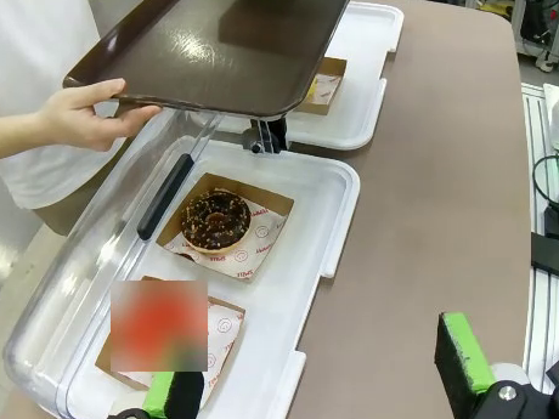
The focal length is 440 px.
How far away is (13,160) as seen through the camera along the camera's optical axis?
63.5cm

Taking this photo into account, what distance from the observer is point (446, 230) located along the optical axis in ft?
1.846

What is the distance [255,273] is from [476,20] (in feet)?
2.572

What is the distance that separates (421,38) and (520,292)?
1.877 ft

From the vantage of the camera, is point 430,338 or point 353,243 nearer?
point 430,338

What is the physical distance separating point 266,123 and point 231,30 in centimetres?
14.2

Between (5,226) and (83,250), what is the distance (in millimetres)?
1813

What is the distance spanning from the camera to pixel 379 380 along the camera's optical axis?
1.494ft

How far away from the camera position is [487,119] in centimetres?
68.0

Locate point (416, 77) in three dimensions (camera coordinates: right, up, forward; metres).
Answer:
(0.252, 0.243, 0.759)

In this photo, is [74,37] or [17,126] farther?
[74,37]

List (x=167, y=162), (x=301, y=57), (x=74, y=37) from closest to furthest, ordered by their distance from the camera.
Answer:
1. (x=167, y=162)
2. (x=301, y=57)
3. (x=74, y=37)

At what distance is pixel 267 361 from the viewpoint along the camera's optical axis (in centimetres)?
47.4

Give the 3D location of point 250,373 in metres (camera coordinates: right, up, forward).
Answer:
(-0.032, -0.183, 0.468)

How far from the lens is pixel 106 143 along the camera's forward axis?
0.454 m

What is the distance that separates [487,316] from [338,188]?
26.3 centimetres

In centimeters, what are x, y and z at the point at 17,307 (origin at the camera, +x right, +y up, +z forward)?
(-104.0, -39.4, 150.9)

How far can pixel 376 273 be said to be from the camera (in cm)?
53.6

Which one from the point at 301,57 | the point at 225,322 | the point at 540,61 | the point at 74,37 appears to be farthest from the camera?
the point at 540,61

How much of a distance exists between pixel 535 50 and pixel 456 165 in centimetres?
210.7

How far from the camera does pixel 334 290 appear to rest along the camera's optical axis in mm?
528

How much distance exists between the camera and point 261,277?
0.539 meters

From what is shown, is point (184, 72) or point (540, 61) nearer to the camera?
point (184, 72)
